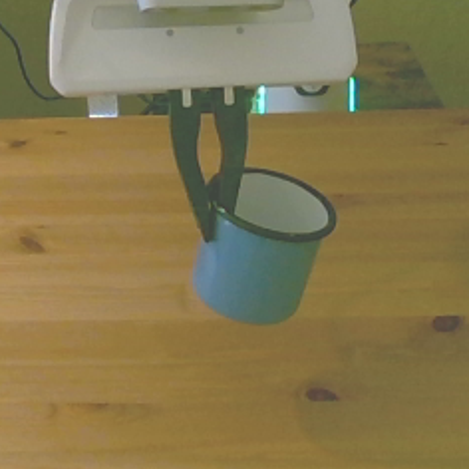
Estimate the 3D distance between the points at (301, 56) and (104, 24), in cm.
12.8
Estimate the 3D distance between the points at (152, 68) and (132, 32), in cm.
2.6
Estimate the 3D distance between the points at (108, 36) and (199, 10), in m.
0.06
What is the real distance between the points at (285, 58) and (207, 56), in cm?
5.1
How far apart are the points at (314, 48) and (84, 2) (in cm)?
15.1
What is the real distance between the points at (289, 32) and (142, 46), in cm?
9.6
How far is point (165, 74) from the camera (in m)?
0.50
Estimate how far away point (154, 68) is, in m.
0.50
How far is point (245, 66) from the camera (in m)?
0.51
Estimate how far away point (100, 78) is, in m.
0.49
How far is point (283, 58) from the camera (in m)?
0.51
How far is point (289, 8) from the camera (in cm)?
51.0
